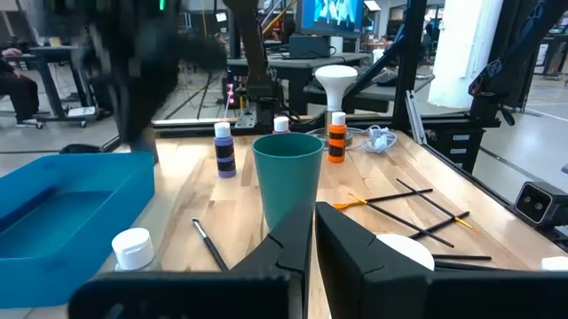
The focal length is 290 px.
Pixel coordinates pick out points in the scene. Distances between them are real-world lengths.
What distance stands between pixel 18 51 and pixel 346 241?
4.63 m

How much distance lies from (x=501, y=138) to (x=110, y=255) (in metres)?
3.29

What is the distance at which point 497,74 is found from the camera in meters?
0.72

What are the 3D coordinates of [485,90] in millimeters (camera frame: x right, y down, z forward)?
(518, -186, 742)

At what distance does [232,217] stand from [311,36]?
96.0 centimetres

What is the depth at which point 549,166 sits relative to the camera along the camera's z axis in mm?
2225

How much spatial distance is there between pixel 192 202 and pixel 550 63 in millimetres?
5557

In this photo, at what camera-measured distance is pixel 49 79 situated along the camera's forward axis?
332.3 centimetres

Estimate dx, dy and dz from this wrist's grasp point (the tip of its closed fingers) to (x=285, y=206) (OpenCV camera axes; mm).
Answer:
(-12, 35, 238)

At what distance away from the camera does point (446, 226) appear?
39.7 centimetres

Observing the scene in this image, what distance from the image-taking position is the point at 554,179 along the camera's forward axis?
2.06 meters

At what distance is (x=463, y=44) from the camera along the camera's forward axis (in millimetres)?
3216

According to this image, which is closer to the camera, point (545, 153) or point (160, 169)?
point (160, 169)

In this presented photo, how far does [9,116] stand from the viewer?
3.67m

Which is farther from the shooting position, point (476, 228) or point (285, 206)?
point (476, 228)

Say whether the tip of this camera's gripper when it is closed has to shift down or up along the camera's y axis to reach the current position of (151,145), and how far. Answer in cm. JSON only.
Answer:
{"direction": "up", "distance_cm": 5.1}

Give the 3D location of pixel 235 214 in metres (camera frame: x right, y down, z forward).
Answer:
(-0.076, 0.079, 0.432)

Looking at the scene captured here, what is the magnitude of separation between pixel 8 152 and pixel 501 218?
3.77 metres

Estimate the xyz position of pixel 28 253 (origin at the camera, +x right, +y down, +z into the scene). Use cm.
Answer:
(-33.6, 12.0, 37.1)

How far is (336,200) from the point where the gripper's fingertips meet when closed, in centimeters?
35.9

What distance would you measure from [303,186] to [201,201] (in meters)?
0.21

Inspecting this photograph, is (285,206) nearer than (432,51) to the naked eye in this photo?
Yes

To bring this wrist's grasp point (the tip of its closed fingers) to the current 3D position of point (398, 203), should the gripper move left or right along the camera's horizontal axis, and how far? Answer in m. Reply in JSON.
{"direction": "right", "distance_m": 0.166}

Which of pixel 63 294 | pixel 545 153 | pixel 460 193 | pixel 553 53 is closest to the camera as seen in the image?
pixel 63 294

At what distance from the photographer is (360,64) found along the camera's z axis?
51.89 inches

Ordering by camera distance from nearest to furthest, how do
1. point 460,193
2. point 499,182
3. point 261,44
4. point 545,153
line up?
point 460,193 < point 261,44 < point 499,182 < point 545,153

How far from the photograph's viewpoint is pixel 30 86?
10.976 ft
